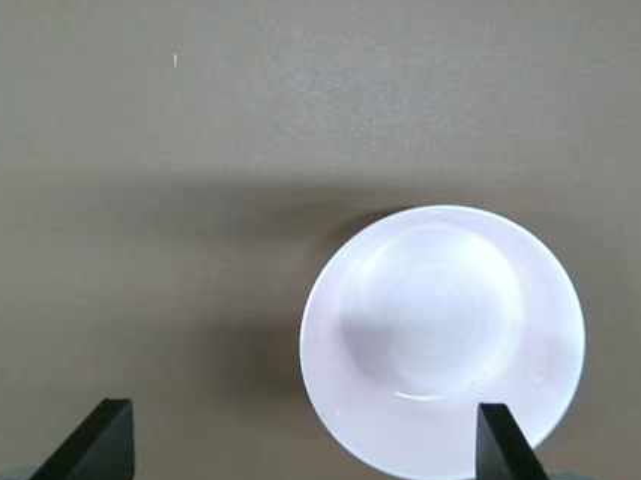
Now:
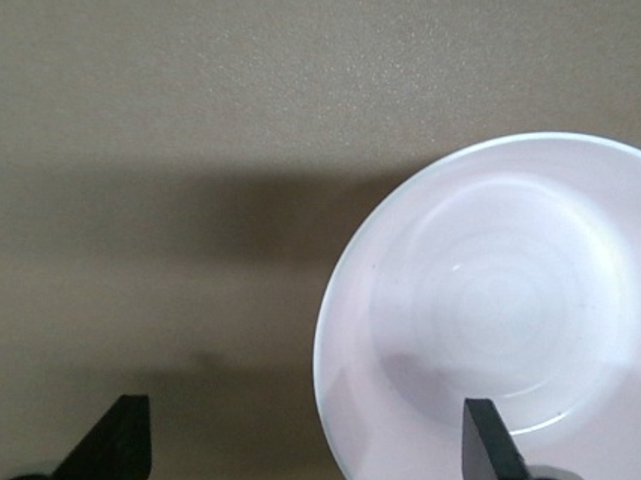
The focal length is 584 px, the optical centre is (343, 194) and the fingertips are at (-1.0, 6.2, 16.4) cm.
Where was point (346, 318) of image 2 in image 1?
[323, 317]
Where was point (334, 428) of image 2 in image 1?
[313, 386]
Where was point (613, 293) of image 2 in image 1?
[506, 301]
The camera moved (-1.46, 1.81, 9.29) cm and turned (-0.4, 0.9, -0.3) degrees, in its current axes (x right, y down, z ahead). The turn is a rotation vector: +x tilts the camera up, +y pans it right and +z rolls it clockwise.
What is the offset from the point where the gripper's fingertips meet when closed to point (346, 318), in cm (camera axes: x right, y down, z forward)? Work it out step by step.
Match in image 1: (323, 317)
Lens distortion: small
With the camera's turn undone = (323, 317) rotated by (0.4, -0.9, 0.3) degrees = (313, 313)
Shift in x = 313 − 346 = -33 px
Pixels from centre = 313 − 343 = -30 px
Depth = (focal length × move right − pixels from centre × move ahead) ÷ shift = (584 × (-1.46) − (-30) × 9.29) ÷ (-33) = (-852.64 − (-278.7)) ÷ (-33) = -573.94 ÷ (-33) = 17.4 cm
Right of the camera = (x − centre x) × depth ÷ focal length = (346 − 343) × 17.4 ÷ 584 = 0.1 cm
Down from the camera = (y − centre y) × depth ÷ focal length = (318 − 194) × 17.4 ÷ 584 = 3.7 cm
Offset = (right, down, depth) − fingertips = (0.1, 3.7, 17.4) − (-1.0, 6.2, 16.4) = (1.1, -2.5, 1.0) cm
Would closing now pinch that exact spot? no
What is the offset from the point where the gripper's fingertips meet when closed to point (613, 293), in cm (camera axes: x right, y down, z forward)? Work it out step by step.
Match in image 1: (506, 301)
Lens distortion: small
With the camera's turn undone = (506, 301) rotated by (0.4, -0.9, 0.3) degrees = (495, 297)
Shift in x = 495 − 613 = -118 px
Pixels from centre = 495 − 343 = 152 px
Depth = (focal length × move right − pixels from centre × move ahead) ÷ shift = (584 × (-1.46) − 152 × 9.29) ÷ (-118) = (-852.64 − 1412.08) ÷ (-118) = -2264.72 ÷ (-118) = 19.2 cm
Right of the camera = (x − centre x) × depth ÷ focal length = (613 − 343) × 19.2 ÷ 584 = 8.9 cm
Down from the camera = (y − centre y) × depth ÷ focal length = (293 − 194) × 19.2 ÷ 584 = 3.3 cm
Offset = (right, down, depth) − fingertips = (8.9, 3.3, 19.2) − (-1.0, 6.2, 16.4) = (9.9, -2.9, 2.8) cm
Would closing now pinch that exact spot? no
